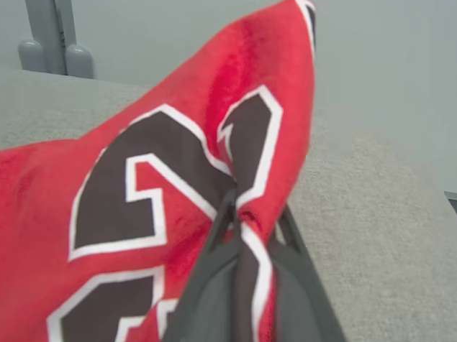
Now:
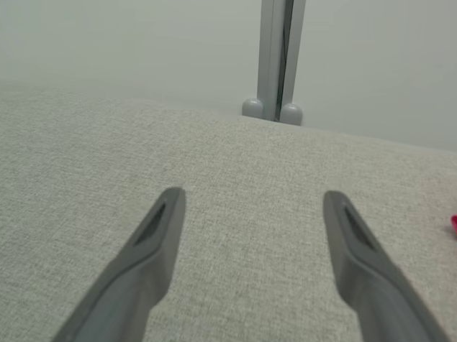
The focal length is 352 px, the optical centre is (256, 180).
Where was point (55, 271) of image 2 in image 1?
out of view
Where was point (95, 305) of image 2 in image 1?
on the gripper
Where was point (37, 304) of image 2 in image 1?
out of view
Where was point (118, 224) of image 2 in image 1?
out of view
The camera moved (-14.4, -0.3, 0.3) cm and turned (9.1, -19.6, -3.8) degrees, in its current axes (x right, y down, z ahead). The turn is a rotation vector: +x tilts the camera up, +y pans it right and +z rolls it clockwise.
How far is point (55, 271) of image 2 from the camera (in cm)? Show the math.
Same point in image 1: out of view, so can't triangulate
Depth ≈ 18.0 cm
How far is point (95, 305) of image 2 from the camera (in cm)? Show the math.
Same point in image 1: it moves with the camera, so can't triangulate
Depth ≈ 6.7 cm
